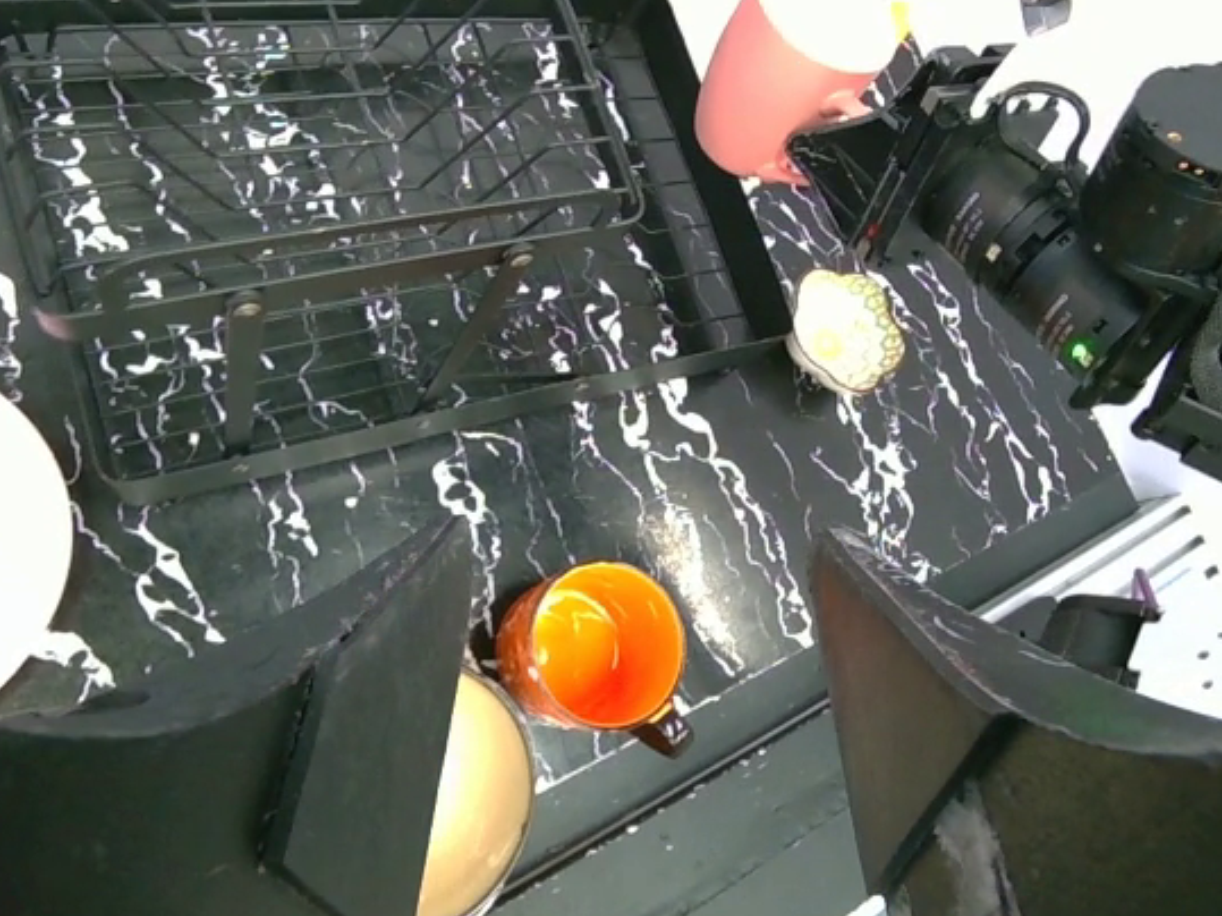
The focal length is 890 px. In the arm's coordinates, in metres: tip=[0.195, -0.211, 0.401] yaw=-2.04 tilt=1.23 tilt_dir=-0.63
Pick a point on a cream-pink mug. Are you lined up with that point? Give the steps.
Cream-pink mug: at (808, 39)
Spot straight below the gripper: (355, 670)
Error right in the picture ~ 0.149 m
Error up in the picture ~ 0.292 m
Picture right, in the arm's axes = (cos(yaw), sin(yaw)) = (cos(-2.04), sin(-2.04)) = (-0.452, -0.892)
Picture up, in the arm's axes = (-sin(yaw), cos(yaw)) = (0.892, -0.452)
Move = error right * picture right + error up * picture up = 0.149 * (-0.452, -0.892) + 0.292 * (0.892, -0.452) = (0.193, -0.265) m
Target = tip + move = (0.195, -0.211) + (0.193, -0.265) = (0.388, -0.476) m
Length of the move = sqrt(0.193**2 + (-0.265)**2) = 0.328 m
Lined up (within 0.02 m)? 0.328 >= 0.02, so no
